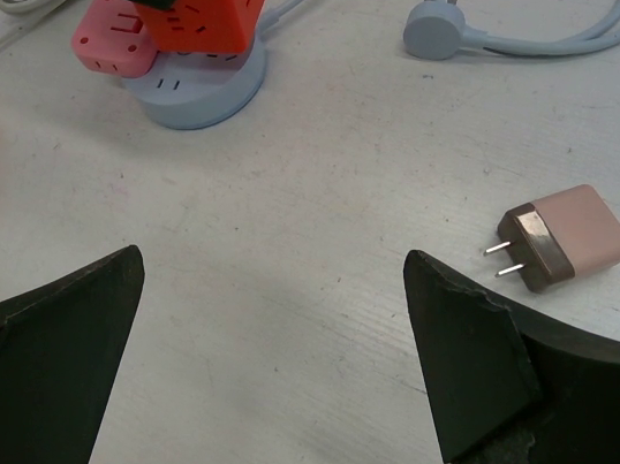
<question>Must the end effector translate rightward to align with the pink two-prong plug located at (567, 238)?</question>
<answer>yes</answer>
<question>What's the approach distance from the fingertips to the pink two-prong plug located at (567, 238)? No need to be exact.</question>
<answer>4 centimeters ahead.</answer>
